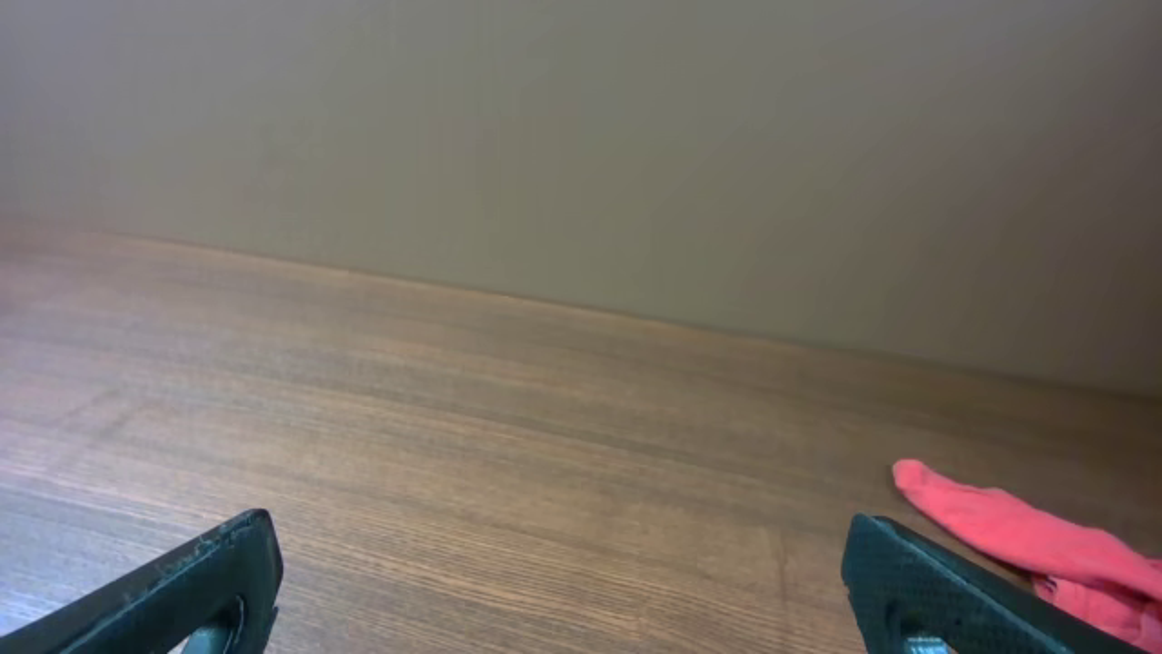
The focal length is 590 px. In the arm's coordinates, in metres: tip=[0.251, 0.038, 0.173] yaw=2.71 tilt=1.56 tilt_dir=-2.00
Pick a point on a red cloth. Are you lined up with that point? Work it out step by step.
Red cloth: at (1095, 578)
Going straight down, the gripper lands: below the image
Error right in the image ≈ 0.311 m
Error up in the image ≈ 0.169 m
Image right, in the arm's axes = (cos(yaw), sin(yaw)) = (cos(2.71), sin(2.71)) = (-0.908, 0.418)
Image up, in the arm's axes = (-sin(yaw), cos(yaw)) = (-0.418, -0.908)
Move = error right × image right + error up × image up = 0.311 × (-0.908, 0.418) + 0.169 × (-0.418, -0.908) = (-0.353, -0.023) m
Target = tip + move = (0.251, 0.038) + (-0.353, -0.023) = (-0.102, 0.015) m
Distance to move = √((-0.353)² + (-0.023)²) = 0.354 m
Lined up (within 0.02 m)? 0.354 ≥ 0.02, so no
